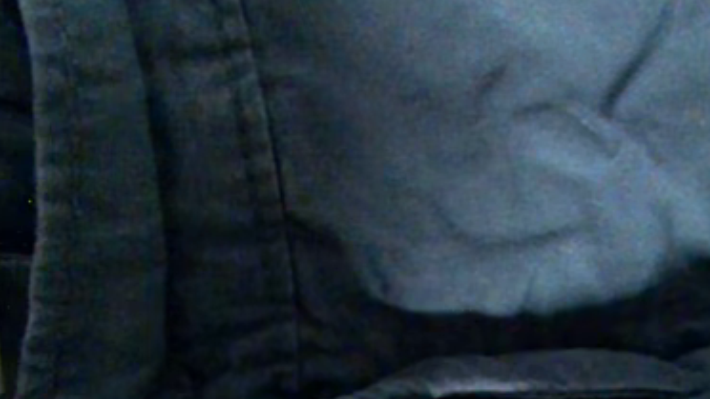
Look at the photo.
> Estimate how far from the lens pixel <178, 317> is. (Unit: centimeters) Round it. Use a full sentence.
Looking through the camera, pixel <178, 317> is about 9 centimeters away.
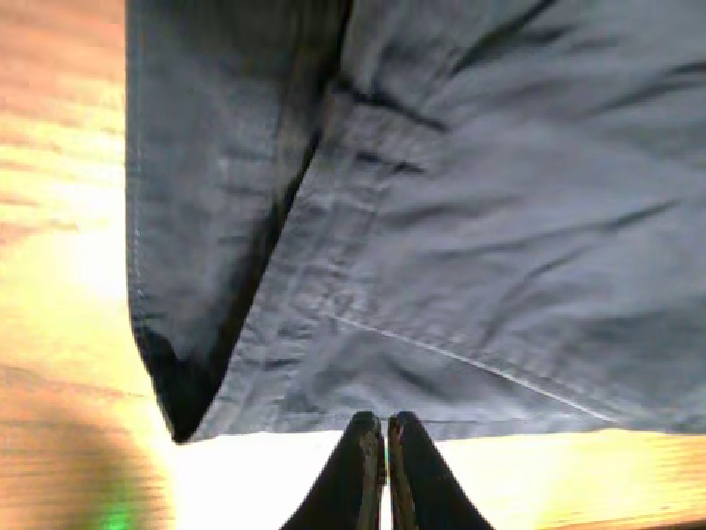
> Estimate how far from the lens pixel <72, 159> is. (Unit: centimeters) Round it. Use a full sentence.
Looking through the camera, pixel <72, 159> is about 13 centimeters away.
